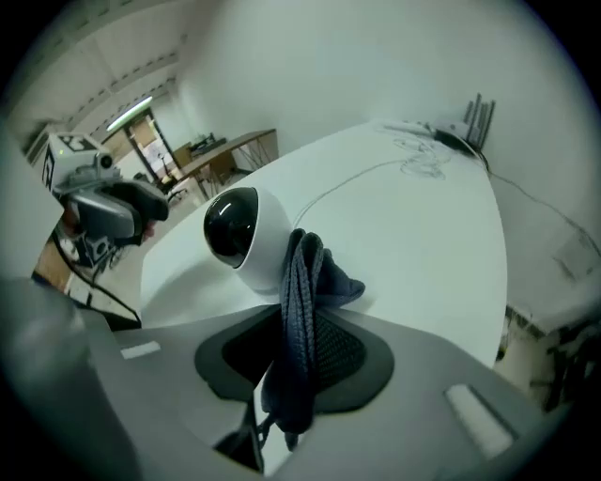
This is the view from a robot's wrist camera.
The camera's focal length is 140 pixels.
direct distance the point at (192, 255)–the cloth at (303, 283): 22.7 centimetres
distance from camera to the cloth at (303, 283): 9.8 centimetres
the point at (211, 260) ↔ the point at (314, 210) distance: 17.9 centimetres
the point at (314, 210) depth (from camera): 22.2 centimetres
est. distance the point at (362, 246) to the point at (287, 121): 136.1 centimetres
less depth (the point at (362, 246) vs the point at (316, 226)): The point at (362, 246)
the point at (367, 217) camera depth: 19.2 centimetres
